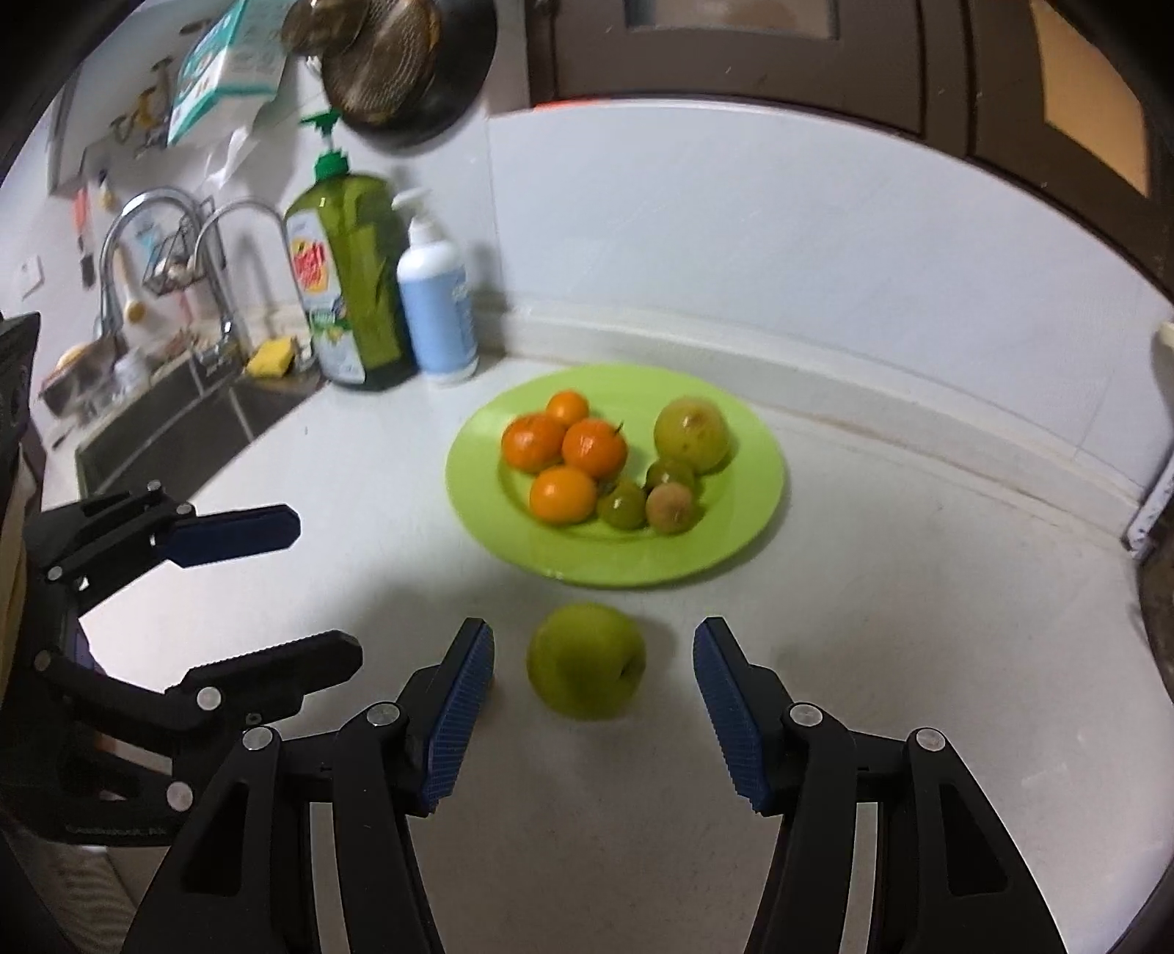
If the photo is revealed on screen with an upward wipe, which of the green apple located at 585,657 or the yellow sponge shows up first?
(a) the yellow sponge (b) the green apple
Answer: (b) the green apple
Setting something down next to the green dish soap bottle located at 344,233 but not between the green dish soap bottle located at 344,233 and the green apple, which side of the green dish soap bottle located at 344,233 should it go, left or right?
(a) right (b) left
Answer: (b) left
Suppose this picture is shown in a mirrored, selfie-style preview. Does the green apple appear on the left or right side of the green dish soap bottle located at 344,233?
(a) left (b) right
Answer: (a) left
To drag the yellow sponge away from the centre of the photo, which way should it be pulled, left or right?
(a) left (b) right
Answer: (a) left
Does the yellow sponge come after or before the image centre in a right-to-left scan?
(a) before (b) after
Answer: (b) after
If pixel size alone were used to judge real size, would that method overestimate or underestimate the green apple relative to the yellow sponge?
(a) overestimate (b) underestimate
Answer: (a) overestimate
